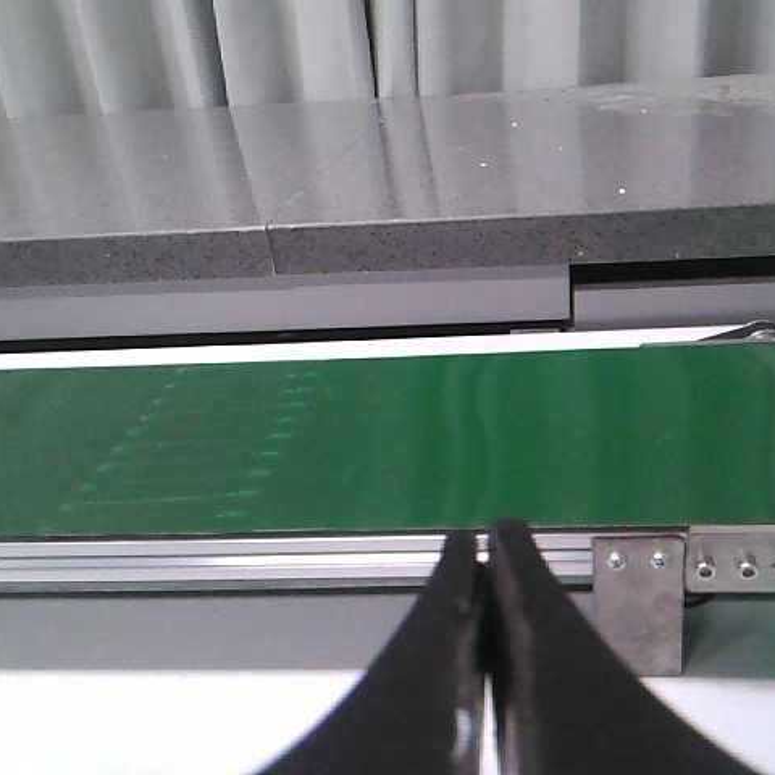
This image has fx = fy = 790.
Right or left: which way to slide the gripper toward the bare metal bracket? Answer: Right.
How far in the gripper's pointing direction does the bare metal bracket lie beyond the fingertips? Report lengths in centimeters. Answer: 15.5 centimeters.
